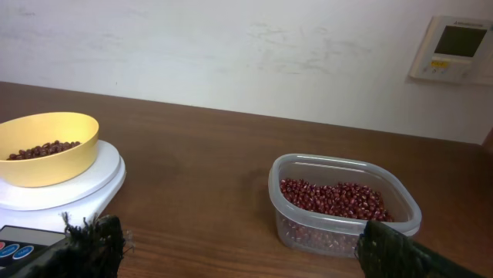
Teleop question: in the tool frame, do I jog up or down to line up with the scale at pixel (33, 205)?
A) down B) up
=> A
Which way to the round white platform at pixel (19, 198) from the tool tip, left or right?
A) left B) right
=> A
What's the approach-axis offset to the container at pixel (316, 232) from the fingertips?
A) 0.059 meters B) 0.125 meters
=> B
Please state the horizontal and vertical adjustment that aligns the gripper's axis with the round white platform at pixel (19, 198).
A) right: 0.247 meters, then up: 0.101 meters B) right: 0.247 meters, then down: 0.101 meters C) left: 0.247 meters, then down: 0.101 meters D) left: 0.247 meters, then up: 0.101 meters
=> C
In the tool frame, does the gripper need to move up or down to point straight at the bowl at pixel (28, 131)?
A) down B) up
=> A
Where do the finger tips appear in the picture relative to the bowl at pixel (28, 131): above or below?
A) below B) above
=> A
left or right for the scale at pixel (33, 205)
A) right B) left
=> B
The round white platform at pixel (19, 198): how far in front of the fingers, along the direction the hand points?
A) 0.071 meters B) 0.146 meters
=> B
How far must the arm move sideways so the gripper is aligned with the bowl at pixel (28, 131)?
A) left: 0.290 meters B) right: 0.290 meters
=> A
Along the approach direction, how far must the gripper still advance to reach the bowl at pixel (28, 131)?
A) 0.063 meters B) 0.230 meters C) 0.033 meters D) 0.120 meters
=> B
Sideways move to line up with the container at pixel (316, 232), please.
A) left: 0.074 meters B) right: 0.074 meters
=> B
